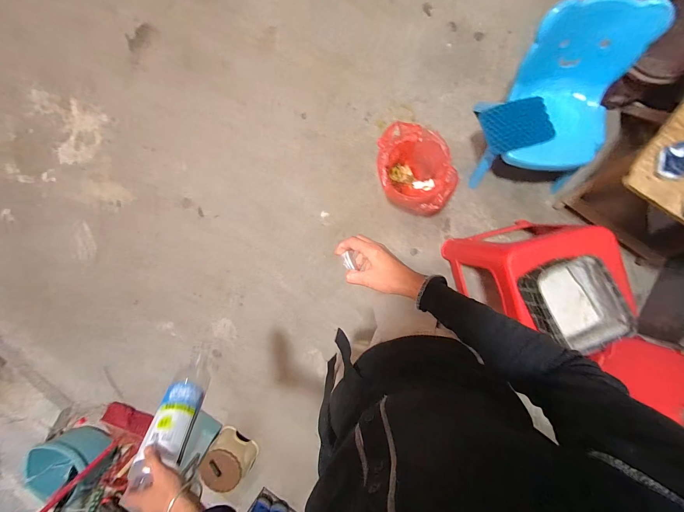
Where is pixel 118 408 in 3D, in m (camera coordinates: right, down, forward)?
(-1.094, 0.749, 1.448)

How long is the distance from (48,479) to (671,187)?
248.4 centimetres

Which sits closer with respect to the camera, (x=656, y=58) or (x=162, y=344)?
(x=656, y=58)

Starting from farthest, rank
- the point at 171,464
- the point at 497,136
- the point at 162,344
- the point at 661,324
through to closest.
1. the point at 162,344
2. the point at 661,324
3. the point at 497,136
4. the point at 171,464

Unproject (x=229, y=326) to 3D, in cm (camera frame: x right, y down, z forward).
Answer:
(-54.6, 34.4, 143.0)

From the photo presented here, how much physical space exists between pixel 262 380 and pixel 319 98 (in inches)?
53.15

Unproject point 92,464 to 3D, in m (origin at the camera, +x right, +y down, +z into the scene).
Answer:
(-1.095, 0.919, 1.297)

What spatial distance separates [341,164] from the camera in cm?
134.7

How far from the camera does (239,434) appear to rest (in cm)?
139.8

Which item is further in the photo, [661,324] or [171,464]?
[661,324]

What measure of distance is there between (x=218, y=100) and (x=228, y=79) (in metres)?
0.10

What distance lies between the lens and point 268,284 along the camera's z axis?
54.64 inches

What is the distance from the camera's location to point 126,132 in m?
1.47

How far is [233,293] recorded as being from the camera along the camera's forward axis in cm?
140.3

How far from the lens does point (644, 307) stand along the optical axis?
1.26 m

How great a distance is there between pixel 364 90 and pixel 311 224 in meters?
0.65

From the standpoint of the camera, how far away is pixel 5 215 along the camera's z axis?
5.031 feet

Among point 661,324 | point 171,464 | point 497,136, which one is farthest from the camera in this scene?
point 661,324

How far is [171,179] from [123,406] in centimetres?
114.7

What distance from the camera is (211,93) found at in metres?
1.37

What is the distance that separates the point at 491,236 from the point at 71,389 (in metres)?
2.14

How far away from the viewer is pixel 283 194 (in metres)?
1.38

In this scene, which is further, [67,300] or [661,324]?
[67,300]
